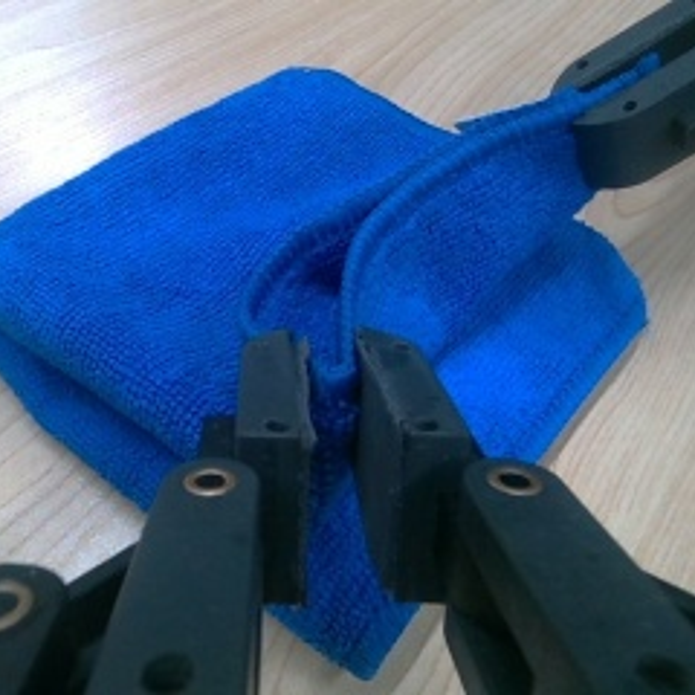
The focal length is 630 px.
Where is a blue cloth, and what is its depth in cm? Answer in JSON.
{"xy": [160, 285], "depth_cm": 15.4}
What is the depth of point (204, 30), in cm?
27.9
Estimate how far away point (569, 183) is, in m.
0.157
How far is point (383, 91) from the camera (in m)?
0.257
